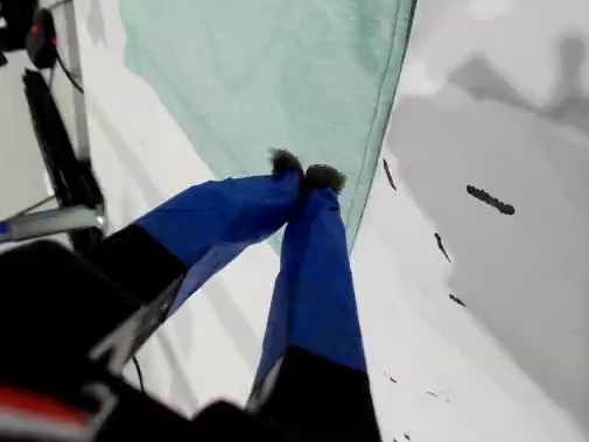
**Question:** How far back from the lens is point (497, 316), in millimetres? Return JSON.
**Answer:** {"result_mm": 144}

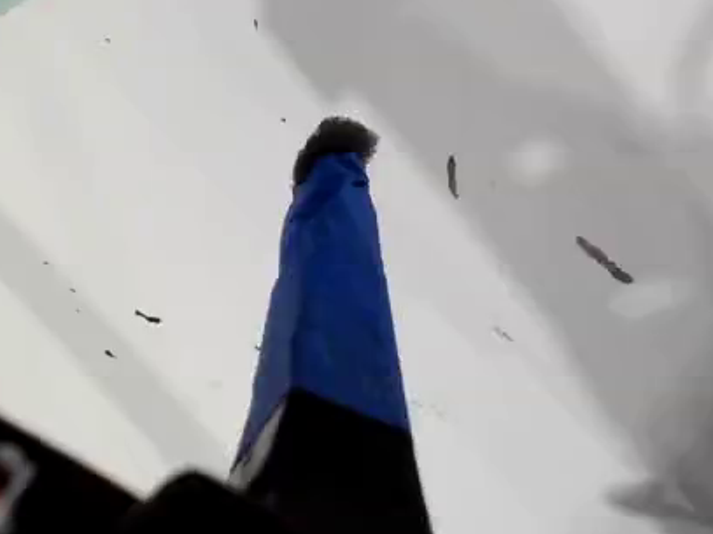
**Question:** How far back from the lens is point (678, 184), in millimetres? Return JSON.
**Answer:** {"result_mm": 183}

